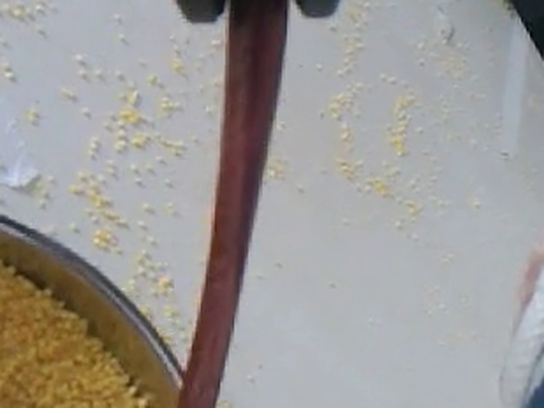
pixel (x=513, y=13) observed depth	0.513 m
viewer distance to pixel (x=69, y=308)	0.154 m
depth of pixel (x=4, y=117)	0.216 m
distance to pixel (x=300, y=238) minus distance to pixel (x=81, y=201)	0.077 m
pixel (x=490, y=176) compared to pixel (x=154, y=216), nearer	pixel (x=154, y=216)
